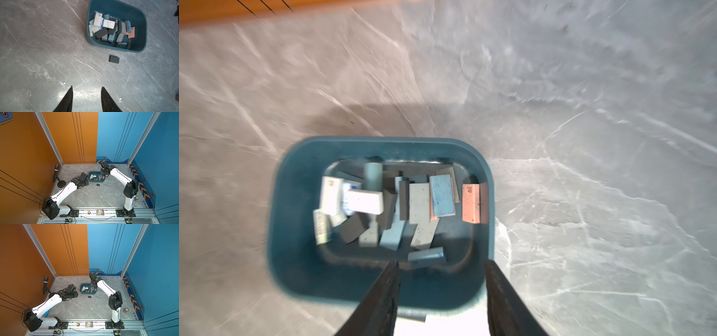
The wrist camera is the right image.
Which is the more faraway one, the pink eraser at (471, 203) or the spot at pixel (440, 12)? The spot at pixel (440, 12).
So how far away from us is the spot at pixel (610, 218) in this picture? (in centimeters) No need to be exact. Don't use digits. Twenty-four centimetres.
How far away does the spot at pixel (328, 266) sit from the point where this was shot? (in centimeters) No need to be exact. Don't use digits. Twenty-five centimetres.
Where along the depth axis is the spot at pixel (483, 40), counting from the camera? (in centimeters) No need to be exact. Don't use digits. Twenty-eight centimetres.
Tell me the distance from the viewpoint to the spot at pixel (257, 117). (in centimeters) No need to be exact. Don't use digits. Thirty centimetres.
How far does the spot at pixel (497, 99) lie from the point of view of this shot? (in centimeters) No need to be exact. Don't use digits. Twenty-seven centimetres.
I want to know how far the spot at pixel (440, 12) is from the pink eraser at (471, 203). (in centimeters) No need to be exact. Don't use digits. Twenty-seven centimetres.
